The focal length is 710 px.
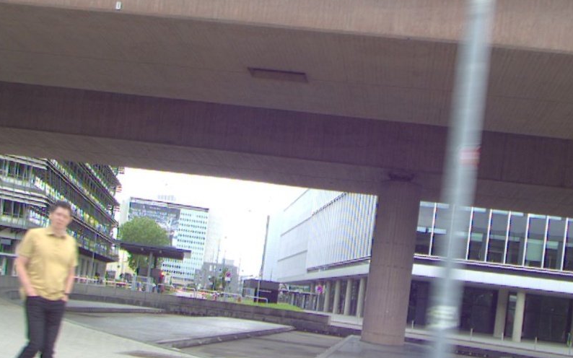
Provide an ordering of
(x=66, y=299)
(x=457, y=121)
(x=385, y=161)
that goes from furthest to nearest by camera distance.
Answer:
1. (x=385, y=161)
2. (x=66, y=299)
3. (x=457, y=121)

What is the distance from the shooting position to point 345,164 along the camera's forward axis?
32833 millimetres

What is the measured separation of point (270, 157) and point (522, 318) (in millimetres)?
36843

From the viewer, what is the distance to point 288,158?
33.4 meters

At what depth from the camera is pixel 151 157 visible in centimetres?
3760

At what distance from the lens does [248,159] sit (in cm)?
3466

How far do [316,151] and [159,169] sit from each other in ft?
36.0

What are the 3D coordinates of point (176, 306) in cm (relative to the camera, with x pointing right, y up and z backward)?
(-674, -753, -4363)

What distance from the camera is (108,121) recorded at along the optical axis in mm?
34931

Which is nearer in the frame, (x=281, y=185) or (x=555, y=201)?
(x=555, y=201)

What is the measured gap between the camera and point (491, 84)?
2309mm

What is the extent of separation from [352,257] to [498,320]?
763 inches

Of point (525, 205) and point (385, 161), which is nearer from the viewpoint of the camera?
point (385, 161)

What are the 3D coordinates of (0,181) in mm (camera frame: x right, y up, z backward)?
(-31235, -490, -80699)

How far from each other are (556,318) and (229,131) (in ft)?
154

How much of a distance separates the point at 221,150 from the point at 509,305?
44.9 metres

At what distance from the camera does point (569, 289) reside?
59335 millimetres

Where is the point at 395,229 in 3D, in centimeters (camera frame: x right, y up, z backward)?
(491, -221, -3203)

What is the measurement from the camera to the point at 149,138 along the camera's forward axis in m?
34.5

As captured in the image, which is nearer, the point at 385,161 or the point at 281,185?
the point at 385,161

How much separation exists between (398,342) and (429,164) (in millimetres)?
7843

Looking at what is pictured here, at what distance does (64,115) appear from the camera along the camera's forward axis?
116 ft

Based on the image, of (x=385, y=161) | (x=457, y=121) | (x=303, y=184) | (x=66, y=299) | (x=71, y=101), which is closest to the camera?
(x=457, y=121)
